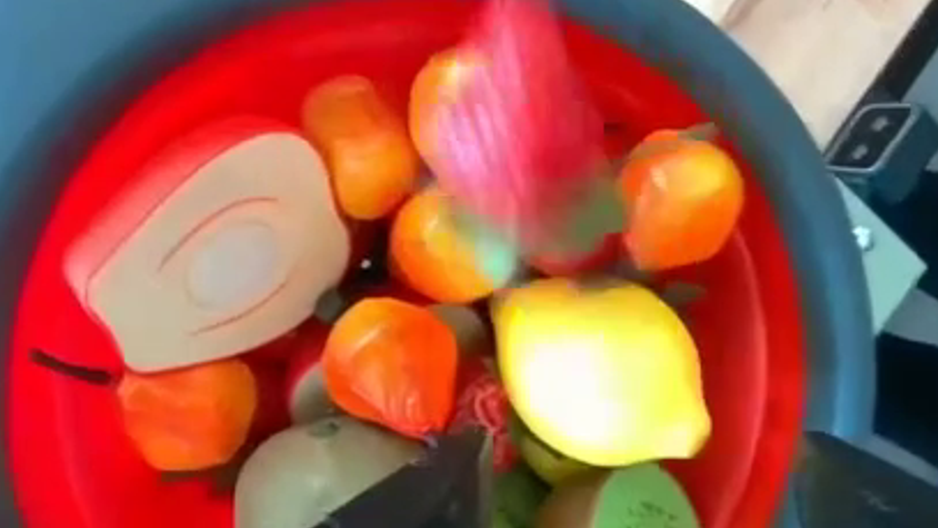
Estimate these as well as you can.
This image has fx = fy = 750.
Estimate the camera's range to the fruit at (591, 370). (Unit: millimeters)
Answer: Approximately 166 mm
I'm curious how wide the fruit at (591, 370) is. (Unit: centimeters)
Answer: Approximately 4.6 cm
